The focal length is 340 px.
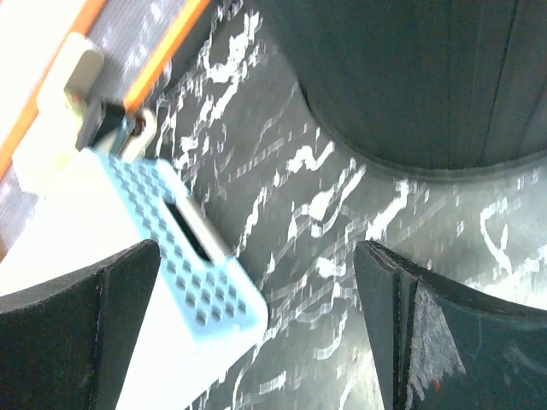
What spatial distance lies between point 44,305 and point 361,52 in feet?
0.43

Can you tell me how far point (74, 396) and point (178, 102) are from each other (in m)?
0.32

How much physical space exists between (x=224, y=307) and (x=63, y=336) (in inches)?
6.89

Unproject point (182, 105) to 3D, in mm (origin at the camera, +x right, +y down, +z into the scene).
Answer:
(-96, -107, 350)

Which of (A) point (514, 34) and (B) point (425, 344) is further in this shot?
(A) point (514, 34)

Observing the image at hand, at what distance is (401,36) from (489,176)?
14.0cm

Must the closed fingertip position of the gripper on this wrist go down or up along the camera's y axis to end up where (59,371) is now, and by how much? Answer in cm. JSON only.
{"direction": "down", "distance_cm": 2.2}

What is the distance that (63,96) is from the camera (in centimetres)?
37.8

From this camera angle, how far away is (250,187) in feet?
0.97

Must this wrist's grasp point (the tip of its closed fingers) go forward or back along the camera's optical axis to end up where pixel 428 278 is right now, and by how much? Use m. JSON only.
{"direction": "back", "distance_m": 0.054}

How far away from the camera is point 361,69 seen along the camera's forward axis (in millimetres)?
140

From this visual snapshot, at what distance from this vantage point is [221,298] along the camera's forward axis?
0.834 feet

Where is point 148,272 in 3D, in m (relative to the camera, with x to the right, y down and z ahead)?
(-0.051, 0.026, 0.135)

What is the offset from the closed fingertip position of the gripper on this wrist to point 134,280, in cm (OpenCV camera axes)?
(-4.3, 1.0, -2.8)

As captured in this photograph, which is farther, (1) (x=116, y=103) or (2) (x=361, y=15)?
(1) (x=116, y=103)

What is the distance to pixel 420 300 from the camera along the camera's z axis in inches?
3.31

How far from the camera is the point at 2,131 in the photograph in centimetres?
46.9

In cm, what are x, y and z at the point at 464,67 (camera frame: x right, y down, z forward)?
(7.1, -5.2, 12.4)

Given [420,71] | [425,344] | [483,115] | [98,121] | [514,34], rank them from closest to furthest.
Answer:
1. [425,344]
2. [514,34]
3. [420,71]
4. [483,115]
5. [98,121]

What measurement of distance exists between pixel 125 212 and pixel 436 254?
22.4 cm

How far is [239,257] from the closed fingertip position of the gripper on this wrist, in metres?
0.15

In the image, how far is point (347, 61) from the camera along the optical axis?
0.14 meters

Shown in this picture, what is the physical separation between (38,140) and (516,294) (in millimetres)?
480

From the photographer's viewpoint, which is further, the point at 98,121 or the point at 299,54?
the point at 98,121

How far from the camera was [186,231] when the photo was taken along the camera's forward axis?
0.936 feet

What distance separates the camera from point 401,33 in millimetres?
113

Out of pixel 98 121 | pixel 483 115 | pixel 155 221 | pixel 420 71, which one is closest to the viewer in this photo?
pixel 420 71
